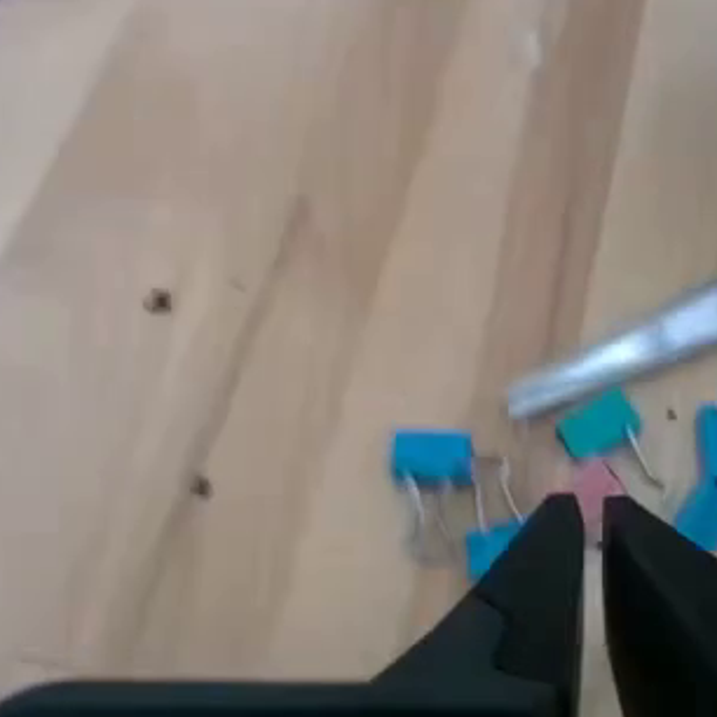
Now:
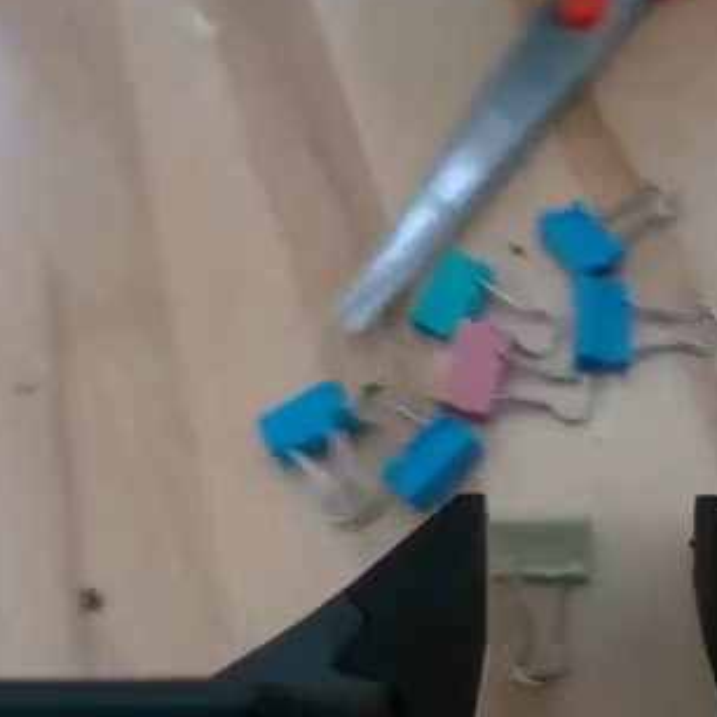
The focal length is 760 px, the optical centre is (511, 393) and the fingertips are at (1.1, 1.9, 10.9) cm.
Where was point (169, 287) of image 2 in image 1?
[386, 274]
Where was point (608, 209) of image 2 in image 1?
out of view
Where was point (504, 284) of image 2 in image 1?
[645, 442]
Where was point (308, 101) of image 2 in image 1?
[580, 182]
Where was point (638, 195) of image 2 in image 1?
out of view
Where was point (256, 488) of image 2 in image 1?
[369, 482]
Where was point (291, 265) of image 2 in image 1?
[486, 324]
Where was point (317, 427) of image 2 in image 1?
[437, 467]
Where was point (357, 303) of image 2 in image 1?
[526, 392]
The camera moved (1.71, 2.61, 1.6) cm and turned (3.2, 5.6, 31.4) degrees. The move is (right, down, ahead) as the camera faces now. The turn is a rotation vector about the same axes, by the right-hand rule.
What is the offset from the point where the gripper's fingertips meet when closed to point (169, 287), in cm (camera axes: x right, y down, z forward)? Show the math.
Same point in image 1: (386, 274)
Lens distortion: small
Without the rotation = (386, 274) rotated by (-3.2, -5.6, -31.4) degrees = (279, 417)
Parallax in y = 417 − 287 = 130 px
Pixels from centre = 417 − 393 = 24 px
Depth = (focal length × move down − pixels from centre × move ahead) / parallax = (760 × 2.61 − 24 × 1.6) / 130 = (1983.6 − 38.4) / 130 = 1945.2 / 130 = 15.0 cm
Right of the camera = (x − centre x) × depth / focal length = (169 − 511) × 15.0 / 760 = -6.8 cm
Down from the camera = (y − centre y) × depth / focal length = (287 − 393) × 15.0 / 760 = -2.1 cm
Offset = (right, down, depth) − fingertips = (-6.8, -2.1, 15.0) − (1.1, 1.9, 10.9) = (-7.9, -4.0, 4.1) cm
Between the fingers? no
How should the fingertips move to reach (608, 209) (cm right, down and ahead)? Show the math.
Same point in image 1: out of view, so can't triangulate
Depth by eye ≈ 14.0 cm
Right of the camera = (x − centre x) × depth / focal length = (608 − 511) × 14.0 / 760 = 1.8 cm
Down from the camera = (y − centre y) × depth / focal length = (209 − 393) × 14.0 / 760 = -3.4 cm
Offset = (right, down, depth) − fingertips = (1.8, -3.4, 14.0) − (1.1, 1.9, 10.9) = (0.7, -5.3, 3.1) cm
Between the fingers? no
